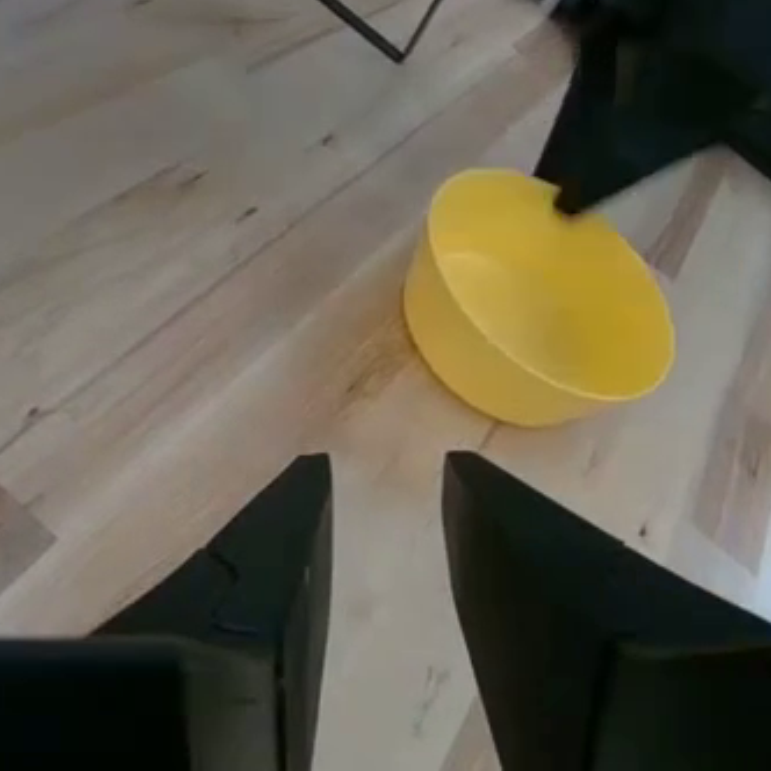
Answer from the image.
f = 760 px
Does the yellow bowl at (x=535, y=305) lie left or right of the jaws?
right

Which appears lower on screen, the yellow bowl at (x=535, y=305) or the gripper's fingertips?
The gripper's fingertips are lower in the photo.

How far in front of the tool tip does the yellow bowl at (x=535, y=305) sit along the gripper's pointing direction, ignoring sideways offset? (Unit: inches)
Around 9.9 inches forward.

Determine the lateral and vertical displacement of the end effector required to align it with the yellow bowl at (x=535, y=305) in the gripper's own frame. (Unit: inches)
Move the gripper 3.5 inches right and 1.7 inches down.

